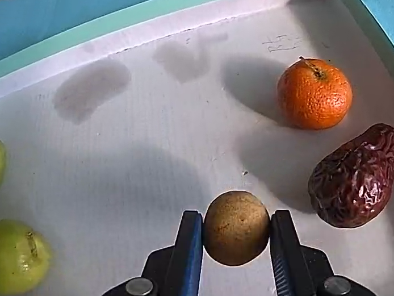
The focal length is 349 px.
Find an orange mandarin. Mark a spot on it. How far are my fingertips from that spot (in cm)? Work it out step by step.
Where the fingertips would meet: at (235, 227), depth ≈ 12.9 cm
Orange mandarin: at (314, 93), depth ≈ 15.8 cm
Ahead = object depth - fingertip depth = 15.8 - 12.9 = 2.9 cm
Right of the fingertips ≈ 3.7 cm
Down from the fingertips ≈ -5.4 cm
Distance = √(ahead² + right² + down²) = √(2.9² + 3.7² + (-5.4)²) = 7.2 cm
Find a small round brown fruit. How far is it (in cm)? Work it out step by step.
Pixel: (236, 233)
Edge pixels: (236, 190), (236, 266)
Size in the image = 266 - 190 = 76 px
Actual size ≈ 2.7 cm
Depth = focal length × actual size / size in the image = 349 × 2.7 / 76 = 12.4 cm
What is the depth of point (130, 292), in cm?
7.7
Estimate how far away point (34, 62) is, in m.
0.226
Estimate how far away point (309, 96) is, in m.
0.158
